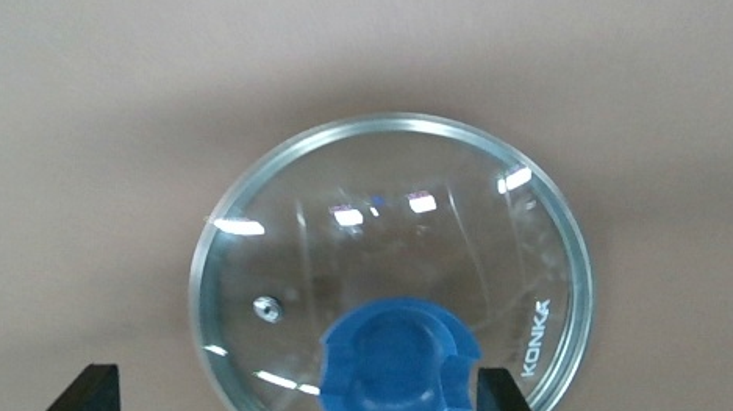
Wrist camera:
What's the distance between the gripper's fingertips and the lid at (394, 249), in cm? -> About 10.0cm from the lid at (394, 249).
